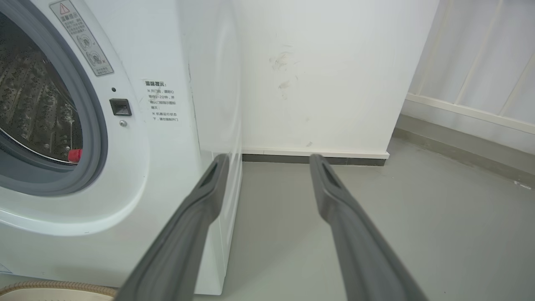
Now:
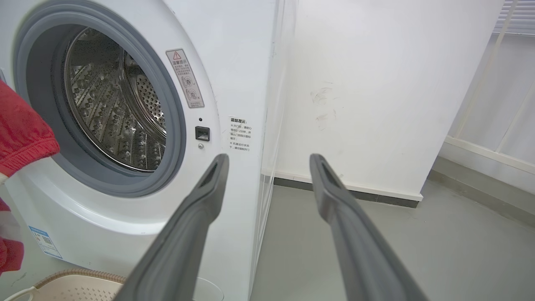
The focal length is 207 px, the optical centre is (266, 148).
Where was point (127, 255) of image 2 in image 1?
[77, 258]
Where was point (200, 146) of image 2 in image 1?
[123, 123]
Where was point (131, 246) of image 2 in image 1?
[78, 249]
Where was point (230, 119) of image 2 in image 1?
[145, 83]
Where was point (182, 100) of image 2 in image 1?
[85, 67]
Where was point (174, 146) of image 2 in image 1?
[91, 127]
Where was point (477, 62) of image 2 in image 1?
[433, 12]
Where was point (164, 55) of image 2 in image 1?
[48, 10]
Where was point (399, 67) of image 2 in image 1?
[357, 23]
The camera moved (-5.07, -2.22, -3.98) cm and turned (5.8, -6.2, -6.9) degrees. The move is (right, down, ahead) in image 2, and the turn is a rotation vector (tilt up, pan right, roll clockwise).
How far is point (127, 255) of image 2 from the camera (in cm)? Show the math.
Same point in image 1: (77, 258)
Lens distortion: too large to triangulate
Depth by eye ≈ 46.9 cm
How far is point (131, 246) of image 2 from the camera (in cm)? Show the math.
Same point in image 1: (78, 249)
Lens distortion: too large to triangulate
Depth by eye ≈ 45.2 cm
